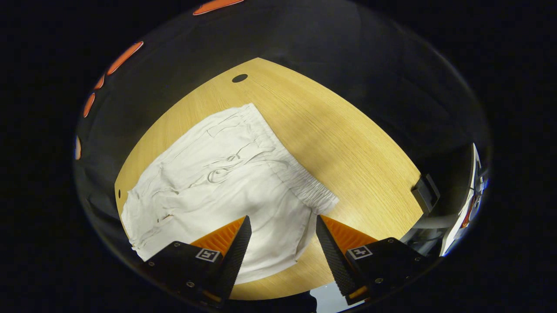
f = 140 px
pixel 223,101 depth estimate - 317 millimetres
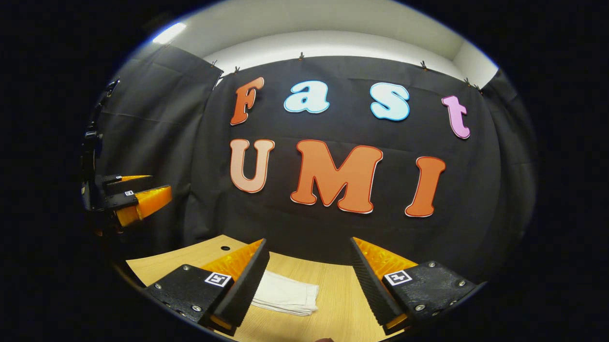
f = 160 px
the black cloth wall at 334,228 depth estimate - 635 millimetres
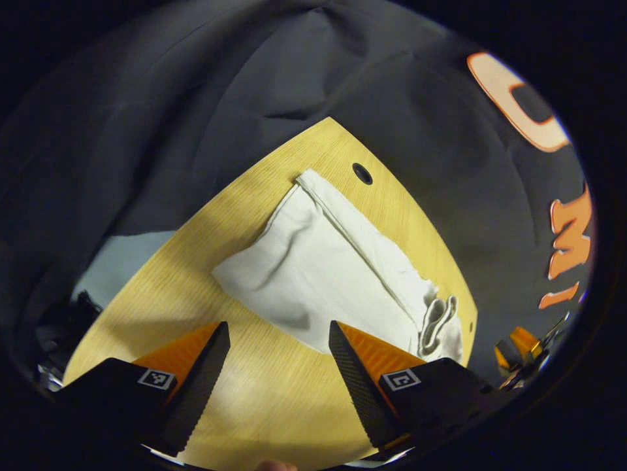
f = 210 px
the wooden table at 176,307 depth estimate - 130 millimetres
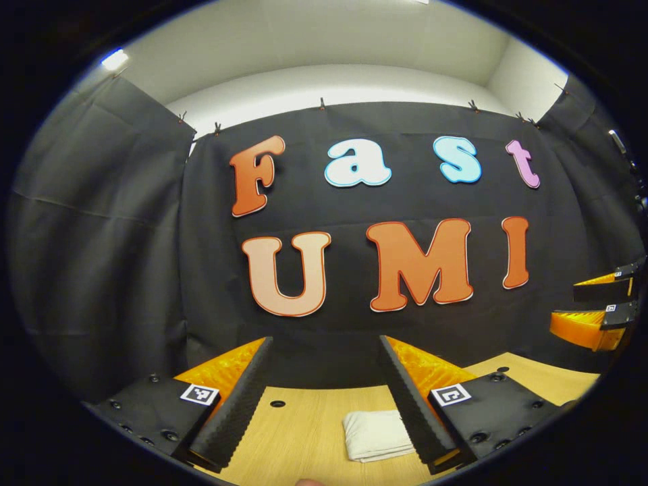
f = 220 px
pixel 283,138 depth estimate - 815 millimetres
